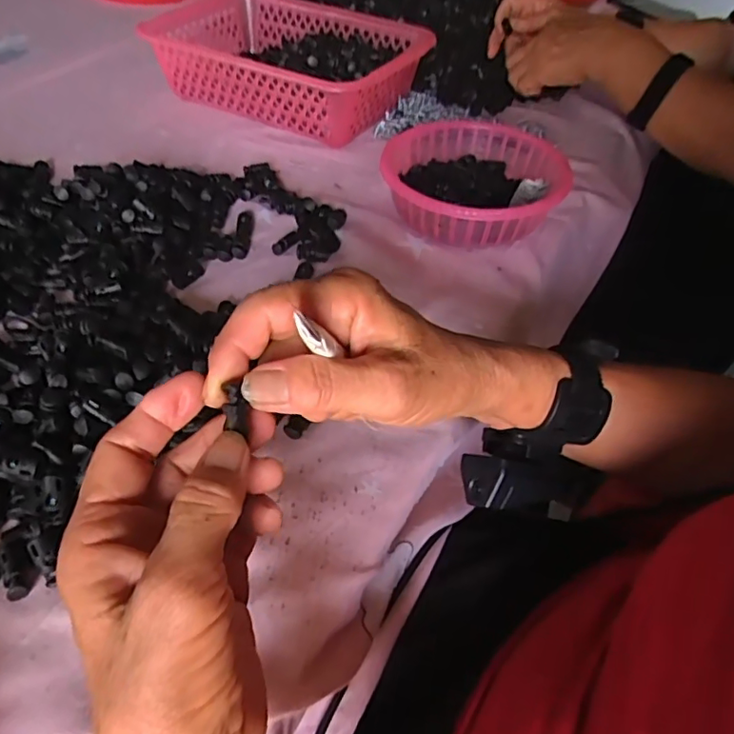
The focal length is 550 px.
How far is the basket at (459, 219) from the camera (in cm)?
53.6
